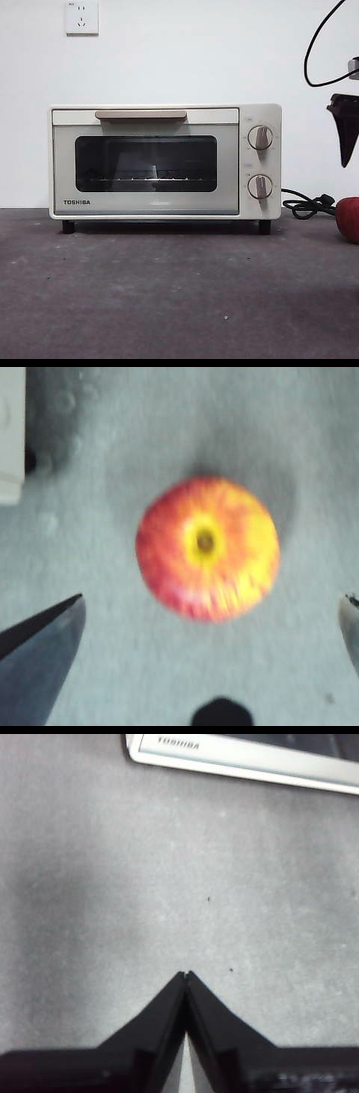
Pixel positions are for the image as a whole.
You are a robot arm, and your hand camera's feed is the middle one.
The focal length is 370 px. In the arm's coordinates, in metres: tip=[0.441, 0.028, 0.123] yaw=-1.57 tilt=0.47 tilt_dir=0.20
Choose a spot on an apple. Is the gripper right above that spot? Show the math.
Apple: pixel (207, 549)
Going straight down, the gripper lands at: (224, 594)
Error right in the picture: about -0.009 m
Error up in the picture: about 0.021 m
Picture right, in the arm's axes = (cos(yaw), sin(yaw)) = (cos(-1.57), sin(-1.57)) = (0.001, -1.000)
Picture up, in the arm's axes = (-sin(yaw), cos(yaw)) = (1.000, 0.001)
Move = error right * picture right + error up * picture up = -0.009 * (0.001, -1.000) + 0.021 * (1.000, 0.001) = (0.021, 0.009) m
Goal = tip + move = (0.441, 0.028) + (0.021, 0.009) = (0.462, 0.037) m
Distance to move = sqrt(0.021^2 + 0.009^2) = 0.023 m
Lined up (within 0.02 m)? 0.023 >= 0.02, so no
